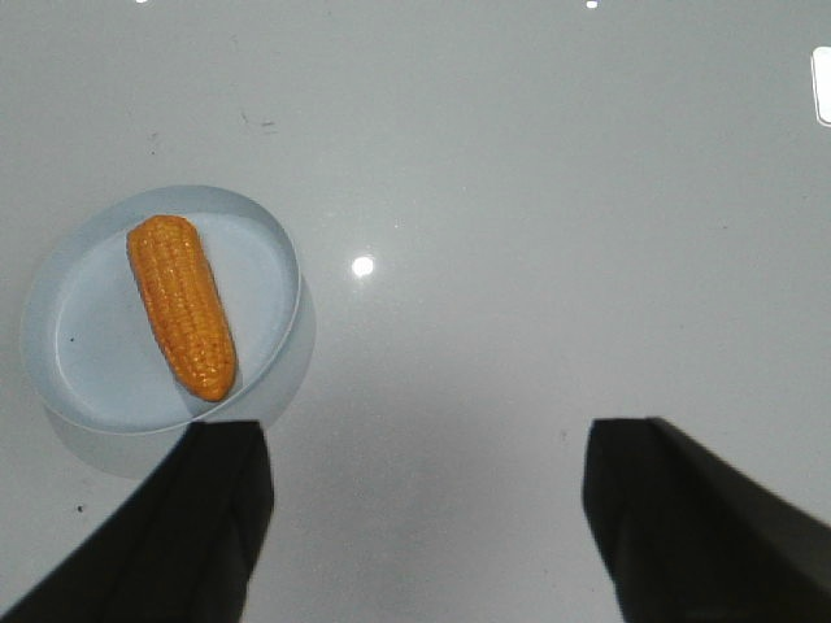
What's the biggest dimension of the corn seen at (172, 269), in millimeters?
128 mm
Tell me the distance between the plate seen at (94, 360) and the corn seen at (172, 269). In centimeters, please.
8 cm
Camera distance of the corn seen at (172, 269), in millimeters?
405 mm
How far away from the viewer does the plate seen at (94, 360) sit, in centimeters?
42 cm
